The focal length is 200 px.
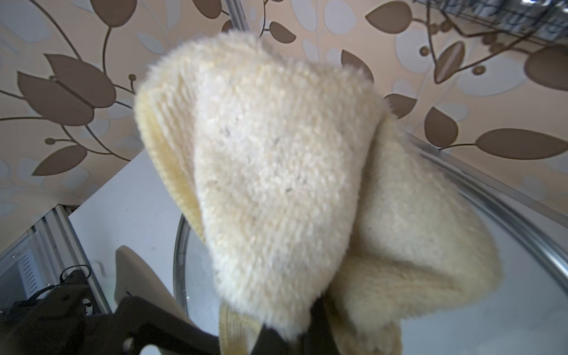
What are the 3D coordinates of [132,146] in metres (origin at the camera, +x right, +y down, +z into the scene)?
(-0.485, -0.082, 0.624)

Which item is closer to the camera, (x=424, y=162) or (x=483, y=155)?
(x=424, y=162)

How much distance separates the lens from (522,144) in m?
0.358

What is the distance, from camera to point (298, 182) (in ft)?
0.200

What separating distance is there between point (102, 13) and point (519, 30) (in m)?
0.750

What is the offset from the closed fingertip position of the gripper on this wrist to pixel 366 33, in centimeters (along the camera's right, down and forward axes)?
(15.0, -30.0, 28.1)

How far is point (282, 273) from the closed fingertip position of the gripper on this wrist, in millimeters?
34

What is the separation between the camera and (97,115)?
0.524m

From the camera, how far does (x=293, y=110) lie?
0.056 meters

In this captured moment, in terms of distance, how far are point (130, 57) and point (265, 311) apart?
677 mm

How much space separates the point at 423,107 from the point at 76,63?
77.2 cm

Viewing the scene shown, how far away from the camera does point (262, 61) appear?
57mm

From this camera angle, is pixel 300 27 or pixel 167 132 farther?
pixel 300 27

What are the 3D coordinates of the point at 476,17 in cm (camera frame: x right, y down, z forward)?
(26.3, -20.4, 27.6)

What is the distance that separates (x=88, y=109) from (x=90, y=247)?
0.325 meters

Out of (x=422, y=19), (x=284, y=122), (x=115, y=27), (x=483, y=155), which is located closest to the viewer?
(x=284, y=122)

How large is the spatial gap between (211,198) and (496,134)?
0.523 meters

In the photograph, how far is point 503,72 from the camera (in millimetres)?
300

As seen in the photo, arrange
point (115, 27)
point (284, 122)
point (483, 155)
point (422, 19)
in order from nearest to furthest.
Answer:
1. point (284, 122)
2. point (422, 19)
3. point (483, 155)
4. point (115, 27)

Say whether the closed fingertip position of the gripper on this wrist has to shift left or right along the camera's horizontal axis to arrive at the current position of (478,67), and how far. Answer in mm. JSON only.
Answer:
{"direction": "right", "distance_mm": 303}

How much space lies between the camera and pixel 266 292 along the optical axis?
0.217ft

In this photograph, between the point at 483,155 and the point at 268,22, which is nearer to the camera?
the point at 483,155

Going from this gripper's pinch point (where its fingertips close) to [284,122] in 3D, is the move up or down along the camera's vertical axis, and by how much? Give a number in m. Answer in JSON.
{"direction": "up", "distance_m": 0.064}

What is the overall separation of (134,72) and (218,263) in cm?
66.8

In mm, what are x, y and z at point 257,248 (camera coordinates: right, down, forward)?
(-10, 23, 66)

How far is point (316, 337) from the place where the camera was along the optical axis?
0.062 metres

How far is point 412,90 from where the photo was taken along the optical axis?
0.405 metres
